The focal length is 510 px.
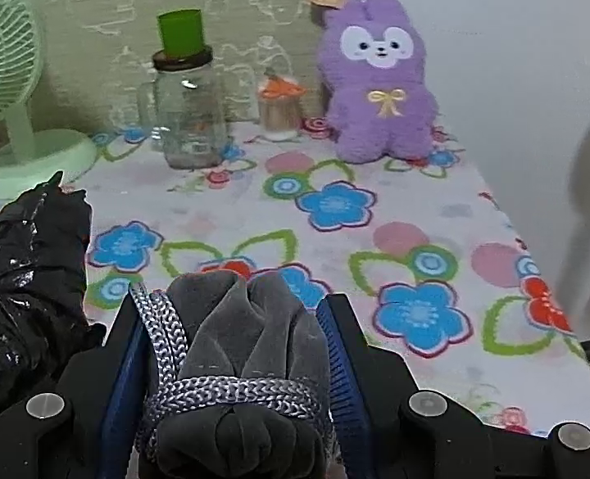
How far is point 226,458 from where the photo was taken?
8.6 cm

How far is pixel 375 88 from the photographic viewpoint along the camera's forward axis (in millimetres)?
570

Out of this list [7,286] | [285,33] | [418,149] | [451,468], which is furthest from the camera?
[285,33]

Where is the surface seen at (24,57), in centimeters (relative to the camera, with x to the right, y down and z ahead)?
(-28.5, -19.0, 45.5)

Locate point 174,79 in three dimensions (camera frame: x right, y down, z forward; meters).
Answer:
(-0.135, -0.181, 0.539)

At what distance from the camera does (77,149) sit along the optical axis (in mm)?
625

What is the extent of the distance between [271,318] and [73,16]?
2.202 ft

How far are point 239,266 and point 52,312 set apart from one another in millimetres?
316

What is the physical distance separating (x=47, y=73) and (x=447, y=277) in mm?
615

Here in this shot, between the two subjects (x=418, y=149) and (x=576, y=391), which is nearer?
(x=576, y=391)

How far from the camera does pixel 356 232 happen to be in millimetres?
490

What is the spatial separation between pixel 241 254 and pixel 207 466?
0.387 m

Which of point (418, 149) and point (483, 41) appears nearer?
point (418, 149)

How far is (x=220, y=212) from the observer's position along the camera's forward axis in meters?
0.527

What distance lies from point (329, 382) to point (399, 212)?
426mm

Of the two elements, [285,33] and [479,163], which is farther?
[479,163]

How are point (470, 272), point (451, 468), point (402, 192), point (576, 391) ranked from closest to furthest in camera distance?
point (451, 468)
point (576, 391)
point (470, 272)
point (402, 192)

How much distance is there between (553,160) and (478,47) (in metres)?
0.258

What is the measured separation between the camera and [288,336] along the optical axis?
0.109 meters

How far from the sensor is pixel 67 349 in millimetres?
143

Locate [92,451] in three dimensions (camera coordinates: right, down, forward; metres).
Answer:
(-0.032, 0.035, 0.072)

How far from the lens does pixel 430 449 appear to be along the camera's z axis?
0.075 metres

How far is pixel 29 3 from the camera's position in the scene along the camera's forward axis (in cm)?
42.3
